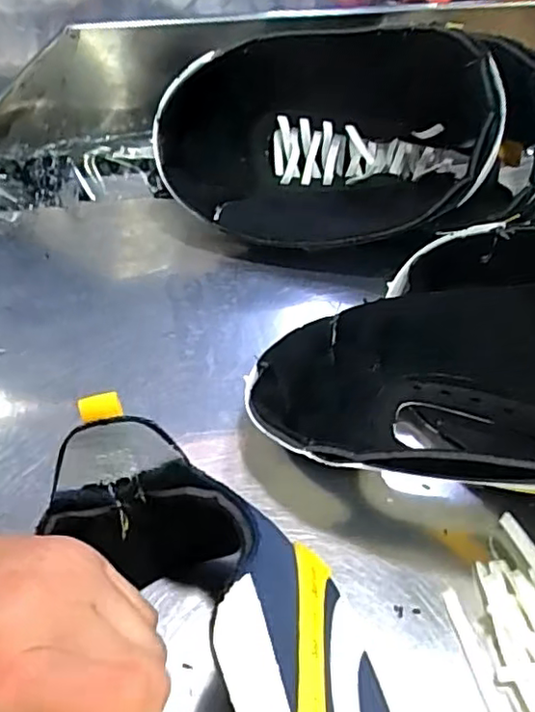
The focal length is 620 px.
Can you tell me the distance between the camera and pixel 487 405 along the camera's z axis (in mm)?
357

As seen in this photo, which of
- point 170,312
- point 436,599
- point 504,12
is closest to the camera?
point 436,599

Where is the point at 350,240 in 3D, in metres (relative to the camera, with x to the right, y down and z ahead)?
(0.058, -0.081, 0.436)

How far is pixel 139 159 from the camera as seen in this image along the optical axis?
504 mm

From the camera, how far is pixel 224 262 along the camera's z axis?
45.3 cm

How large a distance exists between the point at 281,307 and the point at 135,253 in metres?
0.117

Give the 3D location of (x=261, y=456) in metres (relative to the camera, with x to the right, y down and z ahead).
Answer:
(-0.003, 0.057, 0.353)

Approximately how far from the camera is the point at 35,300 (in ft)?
1.370

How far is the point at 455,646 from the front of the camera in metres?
0.289

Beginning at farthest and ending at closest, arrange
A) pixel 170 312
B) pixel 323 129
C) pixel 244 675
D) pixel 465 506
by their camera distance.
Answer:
pixel 323 129 → pixel 170 312 → pixel 465 506 → pixel 244 675

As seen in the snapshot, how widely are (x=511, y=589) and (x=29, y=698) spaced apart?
0.233m

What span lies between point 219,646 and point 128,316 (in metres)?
0.259

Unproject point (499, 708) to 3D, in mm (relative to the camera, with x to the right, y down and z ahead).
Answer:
(101, 154, 272)

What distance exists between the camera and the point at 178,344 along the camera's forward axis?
0.400m

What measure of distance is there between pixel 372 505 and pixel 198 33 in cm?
35.2

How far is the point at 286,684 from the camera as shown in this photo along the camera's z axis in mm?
209

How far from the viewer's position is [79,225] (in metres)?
0.468

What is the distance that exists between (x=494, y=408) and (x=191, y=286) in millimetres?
216

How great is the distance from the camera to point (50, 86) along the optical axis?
1.499 ft

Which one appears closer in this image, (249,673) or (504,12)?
(249,673)

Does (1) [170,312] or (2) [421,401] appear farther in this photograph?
(1) [170,312]

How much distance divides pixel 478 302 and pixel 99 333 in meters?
0.235

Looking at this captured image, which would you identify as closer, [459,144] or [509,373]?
[509,373]
